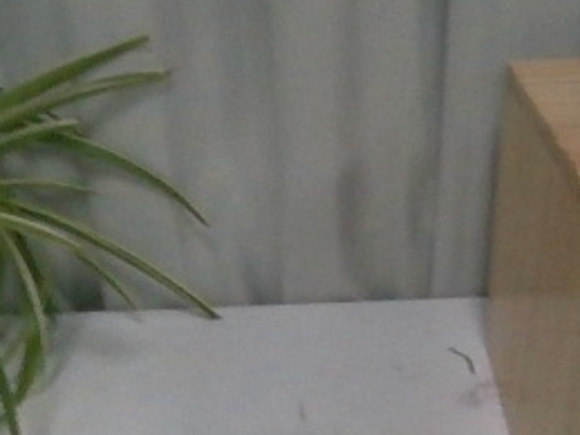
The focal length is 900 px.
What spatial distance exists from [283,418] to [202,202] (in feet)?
0.567

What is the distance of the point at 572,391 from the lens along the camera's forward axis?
0.390 meters

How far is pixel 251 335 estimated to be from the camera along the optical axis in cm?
65.9

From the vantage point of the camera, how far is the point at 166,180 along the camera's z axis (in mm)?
640

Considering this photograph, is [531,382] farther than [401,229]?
No

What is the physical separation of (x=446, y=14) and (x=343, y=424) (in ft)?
0.891

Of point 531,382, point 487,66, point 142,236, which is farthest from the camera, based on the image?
point 142,236

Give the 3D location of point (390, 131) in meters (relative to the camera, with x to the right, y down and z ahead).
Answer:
(0.070, -0.059, 0.626)

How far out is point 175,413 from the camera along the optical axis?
0.575 meters

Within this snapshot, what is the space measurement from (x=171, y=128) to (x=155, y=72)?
0.041 m

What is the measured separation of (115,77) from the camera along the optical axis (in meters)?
0.597

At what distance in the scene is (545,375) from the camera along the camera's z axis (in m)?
0.446

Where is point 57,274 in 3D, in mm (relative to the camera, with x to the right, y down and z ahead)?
(-176, 44, 683)

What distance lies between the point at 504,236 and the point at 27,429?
1.068 ft

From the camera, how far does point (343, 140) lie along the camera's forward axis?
627 millimetres

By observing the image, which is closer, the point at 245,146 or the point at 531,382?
the point at 531,382

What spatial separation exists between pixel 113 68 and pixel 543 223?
0.991 ft

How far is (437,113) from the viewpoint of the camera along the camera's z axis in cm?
62.1

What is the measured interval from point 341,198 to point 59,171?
0.198 m

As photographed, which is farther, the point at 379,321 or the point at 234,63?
the point at 379,321

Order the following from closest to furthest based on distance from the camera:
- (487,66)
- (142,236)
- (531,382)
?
(531,382), (487,66), (142,236)

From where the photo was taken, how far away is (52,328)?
26.67 inches

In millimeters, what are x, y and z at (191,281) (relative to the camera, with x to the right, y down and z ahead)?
(-74, 49, 682)
